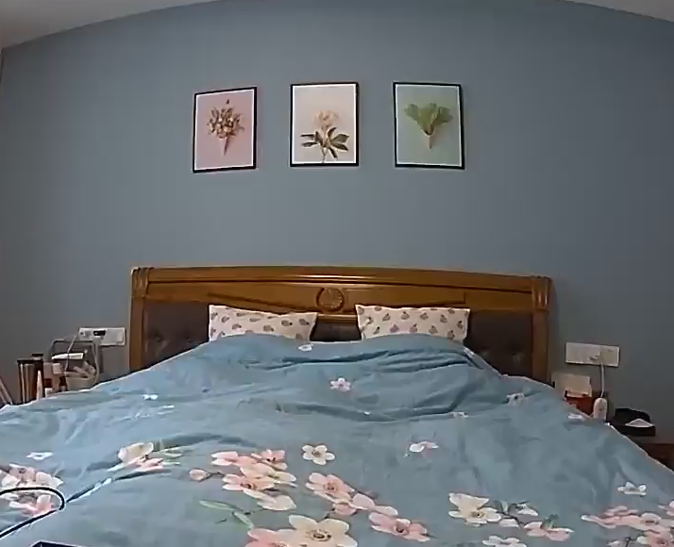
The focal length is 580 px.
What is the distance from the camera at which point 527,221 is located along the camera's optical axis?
240.2cm

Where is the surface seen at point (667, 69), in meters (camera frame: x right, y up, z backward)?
(1.578, 1.081, -2.366)

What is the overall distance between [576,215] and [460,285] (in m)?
0.629

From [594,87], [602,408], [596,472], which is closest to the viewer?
[596,472]

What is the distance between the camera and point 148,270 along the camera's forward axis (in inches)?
99.37

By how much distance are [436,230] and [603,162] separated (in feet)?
2.757

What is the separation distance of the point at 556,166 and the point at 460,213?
1.624 feet

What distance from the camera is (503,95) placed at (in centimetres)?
245.0

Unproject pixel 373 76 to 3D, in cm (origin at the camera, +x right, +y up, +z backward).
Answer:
(17.3, 89.8, -252.2)

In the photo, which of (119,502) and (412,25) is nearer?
(119,502)

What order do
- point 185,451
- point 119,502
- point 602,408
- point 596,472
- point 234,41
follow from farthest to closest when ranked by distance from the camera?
1. point 234,41
2. point 602,408
3. point 596,472
4. point 185,451
5. point 119,502

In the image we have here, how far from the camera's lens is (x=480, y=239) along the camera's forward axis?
2.419 meters

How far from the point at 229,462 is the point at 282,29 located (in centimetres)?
228.2

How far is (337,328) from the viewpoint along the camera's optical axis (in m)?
2.319

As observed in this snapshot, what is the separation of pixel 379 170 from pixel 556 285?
0.890 metres

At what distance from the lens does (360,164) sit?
2.501 meters

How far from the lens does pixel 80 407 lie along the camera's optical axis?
135.7cm

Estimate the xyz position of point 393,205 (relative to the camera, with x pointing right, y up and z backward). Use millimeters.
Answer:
(239, 297, -2471)

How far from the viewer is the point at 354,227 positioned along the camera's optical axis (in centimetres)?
248.4

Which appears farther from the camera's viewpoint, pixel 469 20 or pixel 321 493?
pixel 469 20

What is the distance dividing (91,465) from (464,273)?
68.37 inches

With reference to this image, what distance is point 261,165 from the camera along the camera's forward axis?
2.552 m

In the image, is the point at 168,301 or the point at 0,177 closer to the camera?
the point at 168,301
